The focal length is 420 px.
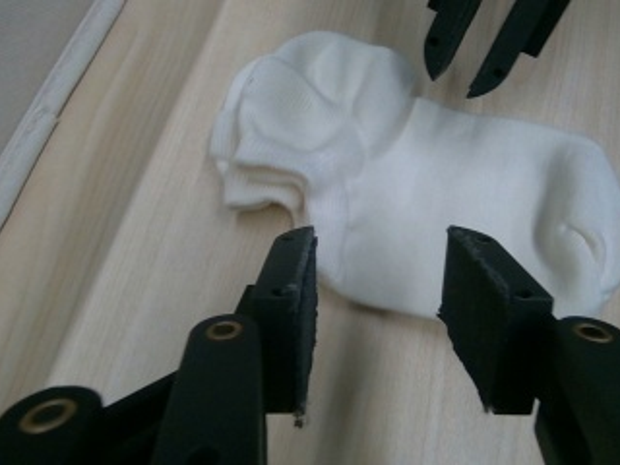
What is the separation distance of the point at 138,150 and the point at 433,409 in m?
0.14

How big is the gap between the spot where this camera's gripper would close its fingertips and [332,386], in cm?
5.2

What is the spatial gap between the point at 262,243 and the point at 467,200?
79 mm

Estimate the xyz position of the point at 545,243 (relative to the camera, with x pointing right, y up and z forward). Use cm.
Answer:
(8.7, -0.4, 14.9)

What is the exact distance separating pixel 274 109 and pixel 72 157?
76 millimetres

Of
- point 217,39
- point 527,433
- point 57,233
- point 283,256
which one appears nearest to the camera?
point 283,256

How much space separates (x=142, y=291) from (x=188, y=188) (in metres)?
0.04

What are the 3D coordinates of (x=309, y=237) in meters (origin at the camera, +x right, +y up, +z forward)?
(0.000, -0.001, 0.100)

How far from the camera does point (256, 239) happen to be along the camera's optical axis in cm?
15.3

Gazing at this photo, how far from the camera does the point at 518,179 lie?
0.16m

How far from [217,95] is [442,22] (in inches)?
3.51

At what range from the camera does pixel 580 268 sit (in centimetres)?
13.5

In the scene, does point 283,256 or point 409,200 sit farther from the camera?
point 409,200

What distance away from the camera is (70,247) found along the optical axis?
6.00 inches

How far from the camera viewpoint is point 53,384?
0.14m

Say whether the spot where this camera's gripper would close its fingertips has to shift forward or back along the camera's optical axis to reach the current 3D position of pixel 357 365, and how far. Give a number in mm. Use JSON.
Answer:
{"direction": "forward", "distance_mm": 28}

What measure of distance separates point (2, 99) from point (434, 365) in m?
0.17

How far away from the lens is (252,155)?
0.523 feet

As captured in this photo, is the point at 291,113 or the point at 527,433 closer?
the point at 527,433

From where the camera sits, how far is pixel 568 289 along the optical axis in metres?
0.14

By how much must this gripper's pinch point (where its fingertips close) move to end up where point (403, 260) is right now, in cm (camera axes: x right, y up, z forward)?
(1.5, -0.3, 3.8)

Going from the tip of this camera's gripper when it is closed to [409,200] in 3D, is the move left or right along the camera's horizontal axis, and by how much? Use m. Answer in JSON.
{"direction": "right", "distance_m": 0.019}

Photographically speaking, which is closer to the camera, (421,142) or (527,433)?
(527,433)

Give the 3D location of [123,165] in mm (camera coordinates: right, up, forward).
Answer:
(-69, 25, 161)

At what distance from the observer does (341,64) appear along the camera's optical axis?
6.88 inches

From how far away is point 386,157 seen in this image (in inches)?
6.40

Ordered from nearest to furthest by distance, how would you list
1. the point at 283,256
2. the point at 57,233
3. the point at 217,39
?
the point at 283,256, the point at 57,233, the point at 217,39
